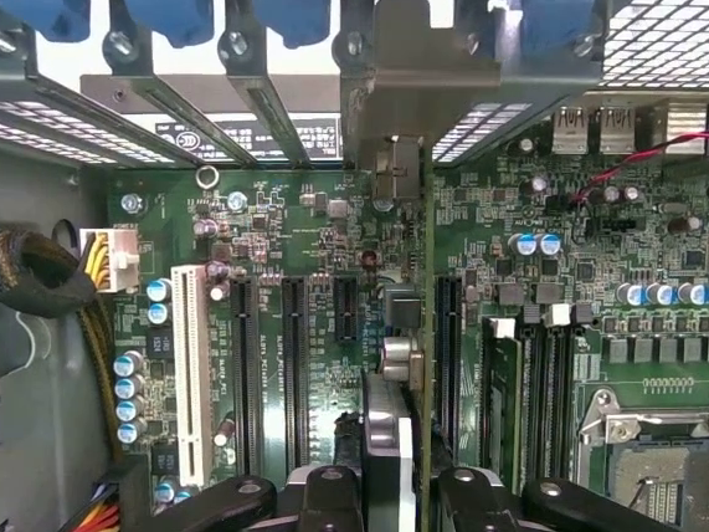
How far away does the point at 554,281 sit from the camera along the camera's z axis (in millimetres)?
199

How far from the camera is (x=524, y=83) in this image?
89mm

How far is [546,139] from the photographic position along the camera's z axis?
18.6 cm

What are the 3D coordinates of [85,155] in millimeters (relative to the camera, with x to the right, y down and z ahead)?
(-90, -37, 165)

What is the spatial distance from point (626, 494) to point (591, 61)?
0.191 meters

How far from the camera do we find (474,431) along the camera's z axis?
20.1 centimetres

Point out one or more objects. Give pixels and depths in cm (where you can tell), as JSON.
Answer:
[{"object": "green motherboard", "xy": [560, 291], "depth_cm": 19.7}, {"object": "thin dark gpu card", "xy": [392, 352]}]

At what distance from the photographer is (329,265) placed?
0.198 m

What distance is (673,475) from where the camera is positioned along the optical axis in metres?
0.202

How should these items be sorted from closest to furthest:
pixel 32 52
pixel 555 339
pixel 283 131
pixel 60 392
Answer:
1. pixel 32 52
2. pixel 283 131
3. pixel 60 392
4. pixel 555 339

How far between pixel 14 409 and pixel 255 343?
8.2 cm

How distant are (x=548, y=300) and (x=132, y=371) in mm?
168

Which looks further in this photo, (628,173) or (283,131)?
(628,173)

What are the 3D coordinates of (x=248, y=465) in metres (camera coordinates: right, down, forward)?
(-0.044, 0.083, 0.199)

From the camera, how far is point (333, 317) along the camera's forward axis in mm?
199

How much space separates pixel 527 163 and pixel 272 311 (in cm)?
11.8

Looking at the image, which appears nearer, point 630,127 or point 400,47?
point 400,47

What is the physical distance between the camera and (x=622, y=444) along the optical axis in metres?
0.201
